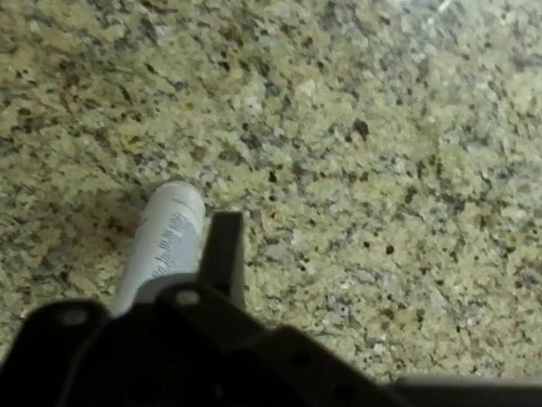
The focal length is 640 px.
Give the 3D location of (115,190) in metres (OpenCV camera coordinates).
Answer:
(-0.101, -0.009, 0.422)

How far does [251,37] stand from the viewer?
14.92 inches

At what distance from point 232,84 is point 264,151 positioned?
4.9 cm

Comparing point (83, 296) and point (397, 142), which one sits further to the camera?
point (83, 296)

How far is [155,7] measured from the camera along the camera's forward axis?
1.217ft

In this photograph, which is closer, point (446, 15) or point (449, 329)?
point (446, 15)

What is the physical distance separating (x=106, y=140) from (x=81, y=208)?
5.2 centimetres

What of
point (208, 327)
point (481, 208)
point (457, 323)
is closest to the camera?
point (208, 327)

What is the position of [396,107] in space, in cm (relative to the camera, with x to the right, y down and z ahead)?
(8.0, -6.1, 40.0)

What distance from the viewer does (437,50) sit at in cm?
38.4

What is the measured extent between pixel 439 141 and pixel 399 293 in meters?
0.118

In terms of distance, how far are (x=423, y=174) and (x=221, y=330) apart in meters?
0.334

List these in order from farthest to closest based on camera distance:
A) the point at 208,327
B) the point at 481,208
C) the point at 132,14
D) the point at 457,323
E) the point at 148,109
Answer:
the point at 457,323 → the point at 481,208 → the point at 148,109 → the point at 132,14 → the point at 208,327

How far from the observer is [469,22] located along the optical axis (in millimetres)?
377

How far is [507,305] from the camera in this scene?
468 mm

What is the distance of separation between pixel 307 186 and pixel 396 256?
84 mm

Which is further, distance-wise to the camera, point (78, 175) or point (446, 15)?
point (78, 175)

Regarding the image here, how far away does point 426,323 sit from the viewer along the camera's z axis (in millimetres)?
473

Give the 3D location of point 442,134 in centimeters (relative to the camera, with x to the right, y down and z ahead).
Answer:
(11.2, -4.5, 40.8)

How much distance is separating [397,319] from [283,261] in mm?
98

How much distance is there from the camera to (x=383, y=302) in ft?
1.521

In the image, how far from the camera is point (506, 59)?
0.388 metres

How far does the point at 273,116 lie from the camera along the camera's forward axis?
1.314 ft
